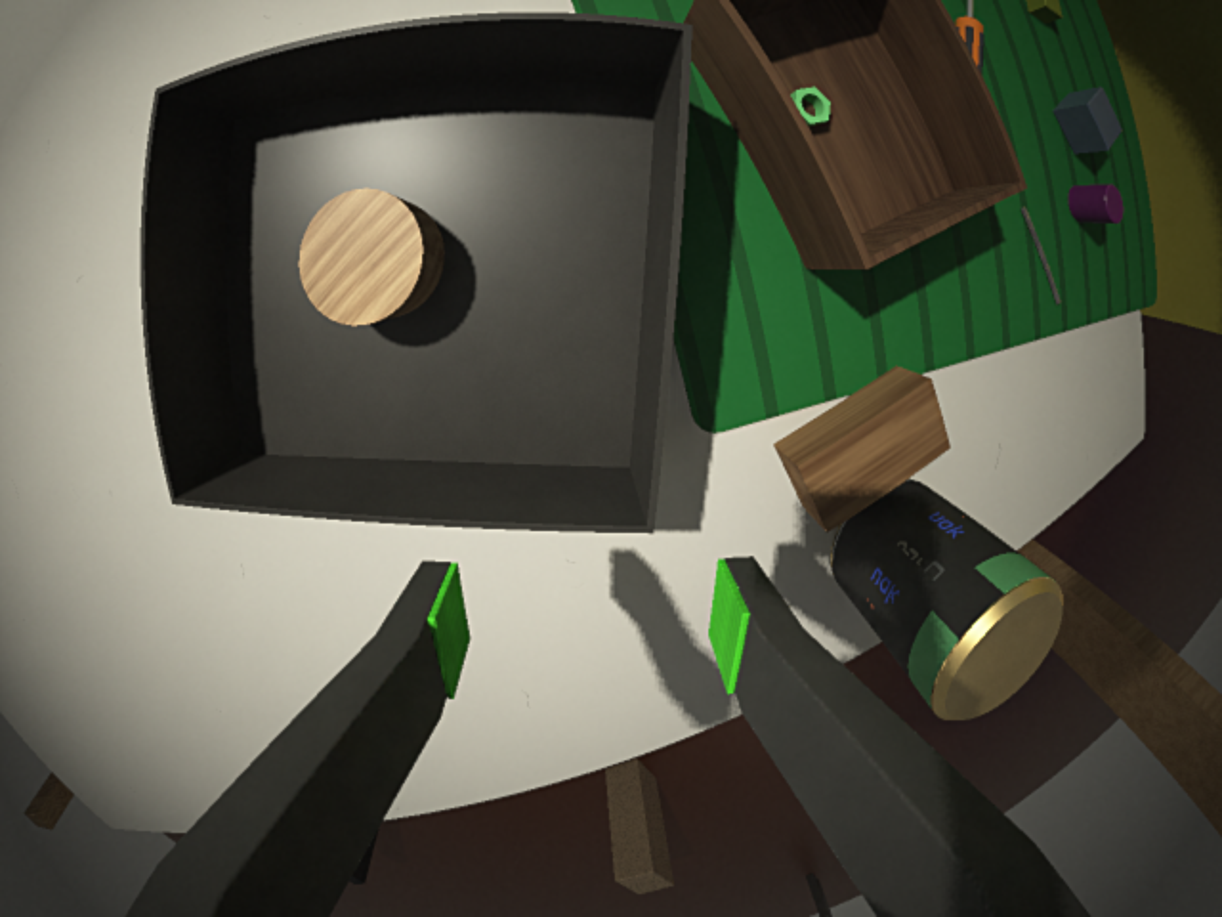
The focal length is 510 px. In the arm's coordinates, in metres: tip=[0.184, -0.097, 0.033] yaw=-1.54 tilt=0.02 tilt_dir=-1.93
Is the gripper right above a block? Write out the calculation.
Block: at (863, 446)
Where the gripper would land: (581, 457)
Gap right in the picture: about 0.119 m
Gap up in the picture: about 0.012 m
Picture right, in the arm's axes = (cos(yaw), sin(yaw)) = (cos(-1.54), sin(-1.54)) = (0.031, -1.000)
Picture up, in the arm's axes = (-sin(yaw), cos(yaw)) = (1.000, 0.031)
Move = gap right * picture right + gap up * picture up = 0.119 * (0.031, -1.000) + 0.012 * (1.000, 0.031) = (0.016, -0.119) m
New position = tip + move = (0.184, -0.097) + (0.016, -0.119) = (0.200, -0.216) m
Distance to move = sqrt(0.016^2 + (-0.119)^2) = 0.120 m
Lined up (within 0.02 m)? 0.120 >= 0.02, so no
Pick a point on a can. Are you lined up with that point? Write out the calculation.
Can: at (948, 598)
Where the gripper would land: (581, 457)
Gap right in the picture: about 0.137 m
Gap up in the picture: about -0.029 m
Picture right, in the arm's axes = (cos(yaw), sin(yaw)) = (cos(-1.54), sin(-1.54)) = (0.031, -1.000)
Picture up, in the arm's axes = (-sin(yaw), cos(yaw)) = (1.000, 0.031)
Move = gap right * picture right + gap up * picture up = 0.137 * (0.031, -1.000) + (-0.029) * (1.000, 0.031) = (-0.025, -0.138) m
New position = tip + move = (0.184, -0.097) + (-0.025, -0.138) = (0.159, -0.235) m
Distance to move = sqrt((-0.025)^2 + (-0.138)^2) = 0.140 m
Lined up (within 0.02 m)? 0.140 >= 0.02, so no
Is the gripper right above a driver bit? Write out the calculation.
Driver bit: at (1041, 255)
Where the gripper would land: (581, 457)
Gap right in the picture: about 0.256 m
Gap up in the picture: about 0.118 m
Picture right, in the arm's axes = (cos(yaw), sin(yaw)) = (cos(-1.54), sin(-1.54)) = (0.031, -1.000)
Picture up, in the arm's axes = (-sin(yaw), cos(yaw)) = (1.000, 0.031)
Move = gap right * picture right + gap up * picture up = 0.256 * (0.031, -1.000) + 0.118 * (1.000, 0.031) = (0.126, -0.252) m
New position = tip + move = (0.184, -0.097) + (0.126, -0.252) = (0.310, -0.349) m
Distance to move = sqrt(0.126^2 + (-0.252)^2) = 0.282 m
Lined up (within 0.02 m)? 0.282 >= 0.02, so no
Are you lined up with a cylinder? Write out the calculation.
Cylinder: at (371, 256)
Where the gripper would land: (581, 457)
Gap right in the picture: about -0.074 m
Gap up in the picture: about 0.087 m
Picture right, in the arm's axes = (cos(yaw), sin(yaw)) = (cos(-1.54), sin(-1.54)) = (0.031, -1.000)
Picture up, in the arm's axes = (-sin(yaw), cos(yaw)) = (1.000, 0.031)
Move = gap right * picture right + gap up * picture up = -0.074 * (0.031, -1.000) + 0.087 * (1.000, 0.031) = (0.085, 0.077) m
New position = tip + move = (0.184, -0.097) + (0.085, 0.077) = (0.269, -0.020) m
Distance to move = sqrt(0.085^2 + 0.077^2) = 0.115 m
Lined up (within 0.02 m)? 0.115 >= 0.02, so no
